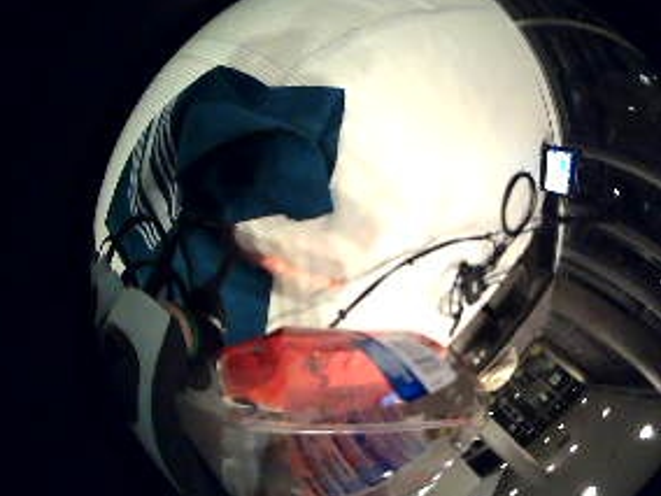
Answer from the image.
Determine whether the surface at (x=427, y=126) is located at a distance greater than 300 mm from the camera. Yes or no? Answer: no
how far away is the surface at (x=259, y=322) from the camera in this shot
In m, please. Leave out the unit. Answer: 0.212
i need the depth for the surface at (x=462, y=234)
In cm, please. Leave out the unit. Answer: 24.8
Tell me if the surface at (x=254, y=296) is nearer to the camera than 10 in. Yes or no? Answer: yes
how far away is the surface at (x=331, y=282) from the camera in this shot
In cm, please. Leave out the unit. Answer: 24.3
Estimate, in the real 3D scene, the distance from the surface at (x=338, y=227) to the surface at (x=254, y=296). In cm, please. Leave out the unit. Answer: 12.4
